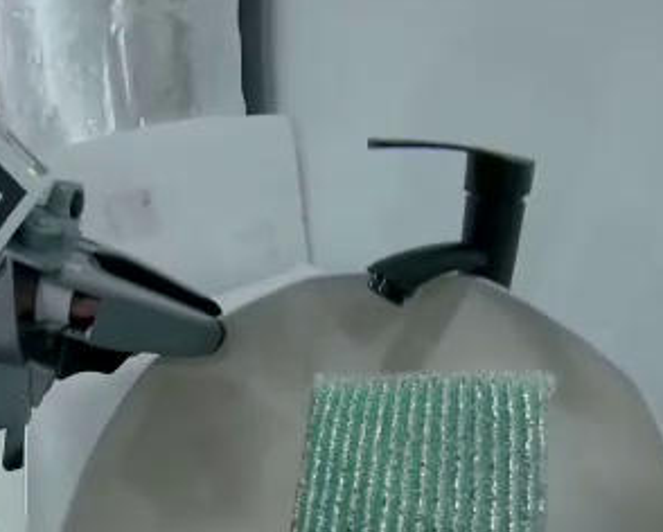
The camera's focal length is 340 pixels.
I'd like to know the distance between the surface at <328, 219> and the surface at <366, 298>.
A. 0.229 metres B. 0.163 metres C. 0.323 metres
C. 0.323 metres

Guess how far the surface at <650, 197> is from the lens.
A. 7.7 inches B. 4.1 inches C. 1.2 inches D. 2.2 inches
A. 7.7 inches

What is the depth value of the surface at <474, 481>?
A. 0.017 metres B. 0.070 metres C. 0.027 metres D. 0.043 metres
B. 0.070 metres

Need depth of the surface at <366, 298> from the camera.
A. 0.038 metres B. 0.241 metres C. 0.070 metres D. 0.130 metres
B. 0.241 metres

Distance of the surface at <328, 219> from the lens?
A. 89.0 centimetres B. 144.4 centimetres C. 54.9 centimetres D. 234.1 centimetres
C. 54.9 centimetres

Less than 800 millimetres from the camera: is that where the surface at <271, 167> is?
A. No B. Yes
B. Yes

